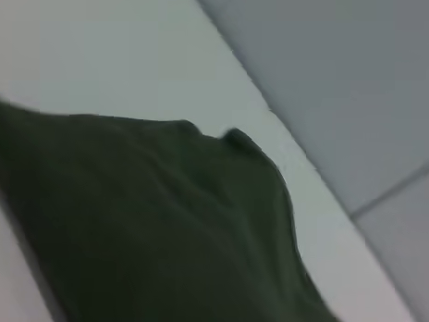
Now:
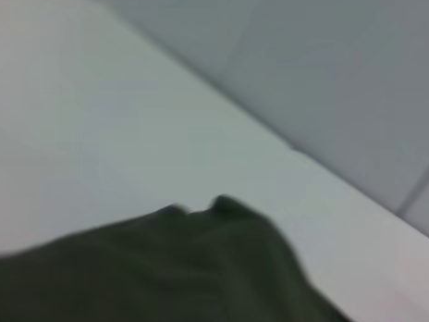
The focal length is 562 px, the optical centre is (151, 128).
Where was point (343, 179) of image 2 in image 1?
[309, 165]
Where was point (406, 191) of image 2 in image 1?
[368, 196]
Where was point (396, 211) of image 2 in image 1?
[350, 213]
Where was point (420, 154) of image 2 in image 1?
[397, 164]
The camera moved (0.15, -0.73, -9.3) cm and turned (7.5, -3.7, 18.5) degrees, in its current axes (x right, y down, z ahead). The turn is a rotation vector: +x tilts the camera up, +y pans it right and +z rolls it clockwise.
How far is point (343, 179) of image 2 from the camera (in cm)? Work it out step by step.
In image 1: (309, 165)
Lens distortion: small
Without the rotation = (309, 165) rotated by (-7.5, 3.7, -18.5) degrees = (366, 180)
Disparity in x = 366 - 343 = 23 px
Pixels from centre = 366 - 151 = 215 px
Depth = (focal length * move right - pixels from centre * move ahead) / disparity = (562 * 0.15 - 215 * (-9.3)) / 23 = (84.3 - (-1999.5)) / 23 = 2083.8 / 23 = 90.6 cm
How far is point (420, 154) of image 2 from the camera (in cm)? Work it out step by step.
In image 1: (397, 164)
Lens distortion: small
Without the rotation = (397, 164) rotated by (-7.5, 3.7, -18.5) degrees = (454, 150)
Disparity in x = 454 - 420 = 34 px
Pixels from centre = 454 - 151 = 303 px
Depth = (focal length * move right - pixels from centre * move ahead) / disparity = (562 * 0.15 - 303 * (-9.3)) / 34 = (84.3 - (-2817.9)) / 34 = 2902.2 / 34 = 85.4 cm
